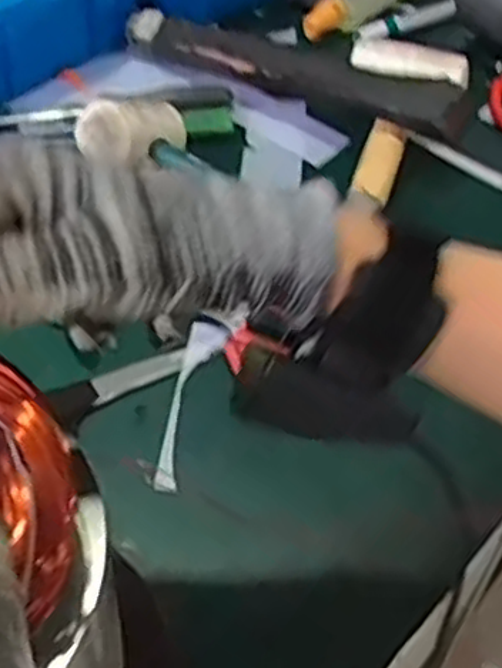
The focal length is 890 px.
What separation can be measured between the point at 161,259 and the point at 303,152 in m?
0.412

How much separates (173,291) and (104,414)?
0.245 meters

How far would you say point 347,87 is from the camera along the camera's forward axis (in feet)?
2.125

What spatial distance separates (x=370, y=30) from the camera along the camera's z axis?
0.772m

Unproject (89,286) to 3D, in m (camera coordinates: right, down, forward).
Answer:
(-0.048, -0.014, 0.270)

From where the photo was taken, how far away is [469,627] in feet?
3.678

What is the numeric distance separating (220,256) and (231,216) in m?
0.014

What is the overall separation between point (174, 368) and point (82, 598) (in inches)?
10.03

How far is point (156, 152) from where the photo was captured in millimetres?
610

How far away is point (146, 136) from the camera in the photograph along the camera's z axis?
1.984ft

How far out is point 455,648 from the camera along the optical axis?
1123mm

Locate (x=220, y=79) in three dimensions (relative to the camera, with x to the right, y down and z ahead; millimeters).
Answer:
(-24, -200, 715)

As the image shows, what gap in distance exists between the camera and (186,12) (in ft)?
2.464

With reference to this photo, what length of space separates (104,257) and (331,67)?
428mm

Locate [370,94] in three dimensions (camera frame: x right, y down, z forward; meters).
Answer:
(0.085, -0.169, 0.637)

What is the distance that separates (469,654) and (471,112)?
722 mm

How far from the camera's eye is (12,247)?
268 mm

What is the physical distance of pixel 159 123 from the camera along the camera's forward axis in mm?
617
